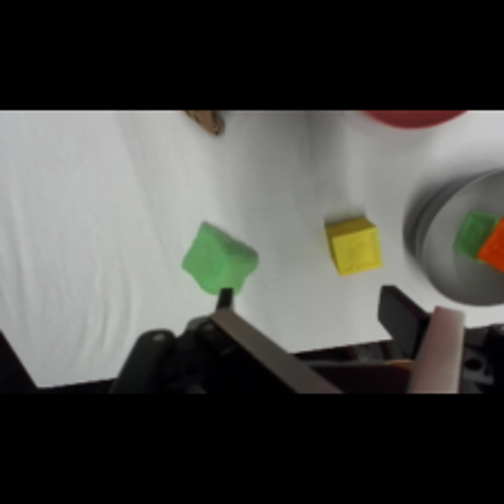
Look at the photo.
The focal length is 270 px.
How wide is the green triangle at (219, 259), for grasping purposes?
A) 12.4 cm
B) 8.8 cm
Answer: B) 8.8 cm
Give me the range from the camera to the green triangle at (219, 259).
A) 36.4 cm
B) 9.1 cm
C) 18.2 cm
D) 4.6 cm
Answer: A) 36.4 cm
